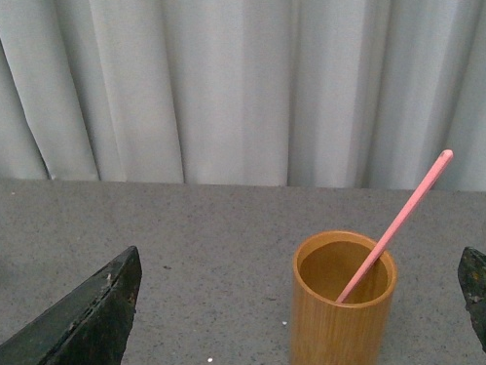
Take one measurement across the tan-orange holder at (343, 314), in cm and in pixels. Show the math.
Actual size ≈ 7.5 cm
Opposite edges: (292, 313), (387, 316)
Apparent size = sqrt((387 - 292)^2 + (316 - 313)^2) = 95 px
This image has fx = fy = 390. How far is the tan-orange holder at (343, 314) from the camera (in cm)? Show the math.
Depth = focal length * actual size / apparent size = 390 * 7.5 / 95 = 30.8 cm
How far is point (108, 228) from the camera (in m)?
0.544
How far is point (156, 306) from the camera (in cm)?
43.0
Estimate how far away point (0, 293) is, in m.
0.447
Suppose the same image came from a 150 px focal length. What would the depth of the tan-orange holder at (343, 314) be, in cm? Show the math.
Depth = focal length * actual size / apparent size = 150 * 7.5 / 95 = 11.8 cm
